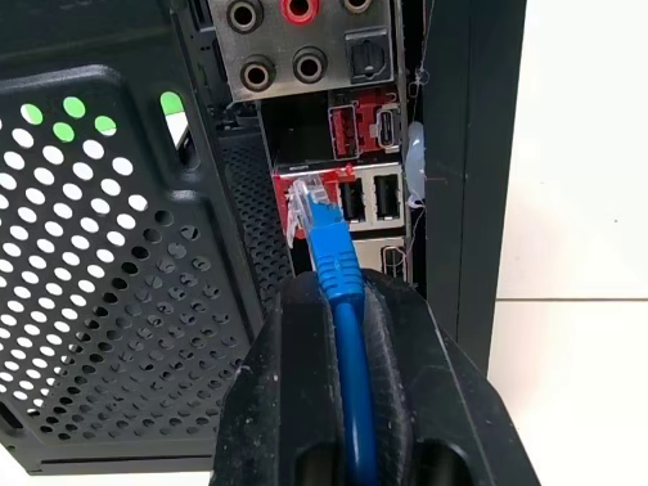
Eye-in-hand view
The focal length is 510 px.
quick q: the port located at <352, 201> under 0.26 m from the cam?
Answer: yes
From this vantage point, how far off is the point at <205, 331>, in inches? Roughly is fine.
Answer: 6 in
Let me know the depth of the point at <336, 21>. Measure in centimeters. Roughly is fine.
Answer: 10 cm
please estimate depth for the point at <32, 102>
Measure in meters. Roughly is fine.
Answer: 0.11 m
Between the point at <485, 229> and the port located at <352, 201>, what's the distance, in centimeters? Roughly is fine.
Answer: 3 cm
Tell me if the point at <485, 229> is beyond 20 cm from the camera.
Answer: no
